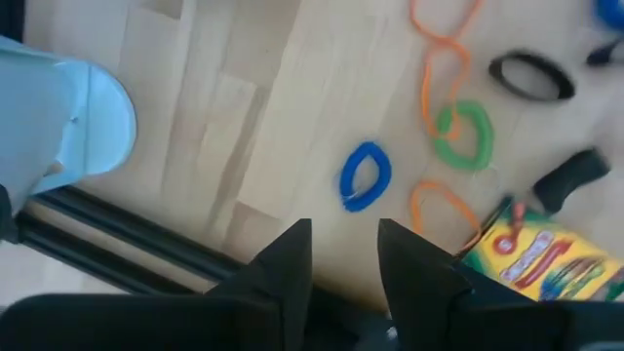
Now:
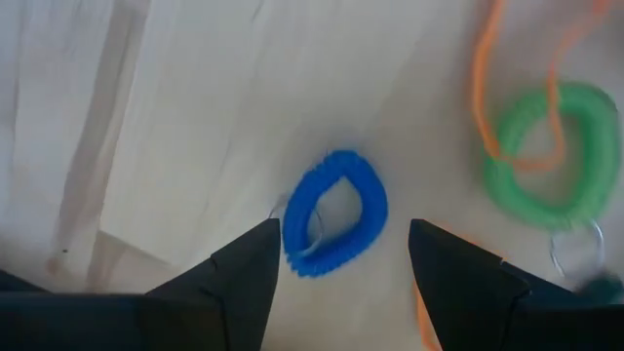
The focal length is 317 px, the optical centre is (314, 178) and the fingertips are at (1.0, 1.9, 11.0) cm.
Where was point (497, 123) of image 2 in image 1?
[436, 121]
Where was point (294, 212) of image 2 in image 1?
[345, 177]
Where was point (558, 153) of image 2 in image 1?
[466, 131]
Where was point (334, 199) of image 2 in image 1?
[364, 168]
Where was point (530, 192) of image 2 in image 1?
[458, 152]
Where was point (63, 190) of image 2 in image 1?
[220, 181]
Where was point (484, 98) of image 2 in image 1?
[427, 112]
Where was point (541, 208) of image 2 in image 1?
[464, 161]
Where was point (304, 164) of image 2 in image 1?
[349, 151]
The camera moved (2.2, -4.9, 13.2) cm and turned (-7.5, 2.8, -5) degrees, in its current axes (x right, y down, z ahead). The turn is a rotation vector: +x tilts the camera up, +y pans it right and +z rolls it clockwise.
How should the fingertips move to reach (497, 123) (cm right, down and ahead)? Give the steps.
Match in image 1: (436, 121)
Lens distortion: small
Corrected for the turn = (436, 121) rotated by (7.5, -2.8, 5) degrees = (428, 89)
Disparity in x = 428 - 497 = -69 px
Pixels from centre = 428 - 314 = 114 px
Depth = (focal length · move right - pixels from centre · move ahead) / disparity = (317 · 2.2 - 114 · 13.2) / (-69) = (697.4 - 1504.8) / (-69) = -807.4 / (-69) = 11.7 cm
Right of the camera = (x - centre x) · depth / focal length = (497 - 314) · 11.7 / 317 = 6.8 cm
Down from the camera = (y - centre y) · depth / focal length = (123 - 178) · 11.7 / 317 = -2.0 cm
Offset = (right, down, depth) - fingertips = (6.8, -2.0, 11.7) - (1.0, 1.9, 11.0) = (5.8, -3.9, 0.7) cm
Between the fingers? no
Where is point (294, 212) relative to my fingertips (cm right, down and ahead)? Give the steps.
Match in image 1: (345, 177)
Lens distortion: small
Corrected for the turn = (345, 177) rotated by (7.5, -2.8, 5) degrees = (331, 137)
Disparity in y = 137 - 212 = -75 px
Pixels from centre = 137 - 178 = -41 px
Depth = (focal length · move down - pixels from centre · move ahead) / disparity = (317 · (-4.9) - (-41) · 13.2) / (-75) = (-1553.3 - (-541.2)) / (-75) = -1012.1 / (-75) = 13.5 cm
Right of the camera = (x - centre x) · depth / focal length = (294 - 314) · 13.5 / 317 = -0.9 cm
Down from the camera = (y - centre y) · depth / focal length = (212 - 178) · 13.5 / 317 = 1.4 cm
Offset = (right, down, depth) - fingertips = (-0.9, 1.4, 13.5) - (1.0, 1.9, 11.0) = (-1.9, -0.5, 2.5) cm
Between the fingers? no
